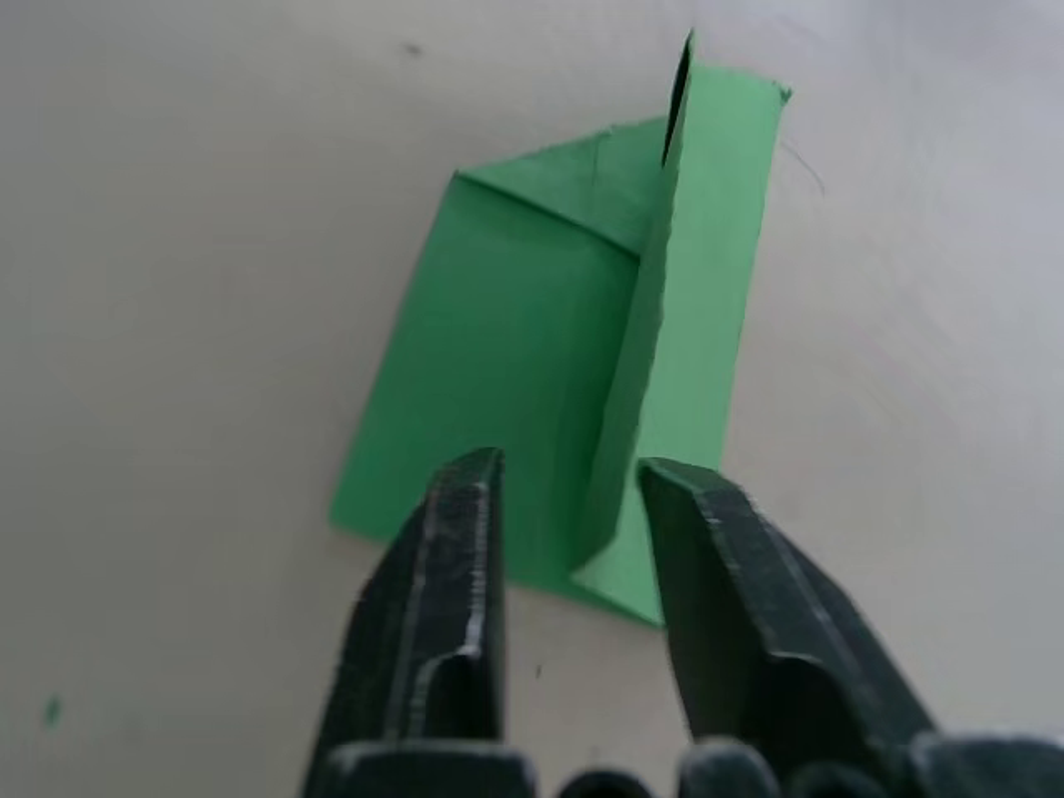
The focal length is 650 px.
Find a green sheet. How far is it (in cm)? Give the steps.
Position in the image: (571, 323)
Edge pixels: (419, 262), (734, 359)
Span in pixels = sqrt((734 - 419)**2 + (359 - 262)**2) = 330 px
True span ~ 6.7 cm
Depth = focal length * true span / span in pixels = 650 * 6.7 / 330 = 13.2 cm
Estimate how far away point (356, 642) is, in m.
0.061
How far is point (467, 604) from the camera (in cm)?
6.3
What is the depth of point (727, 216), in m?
0.141
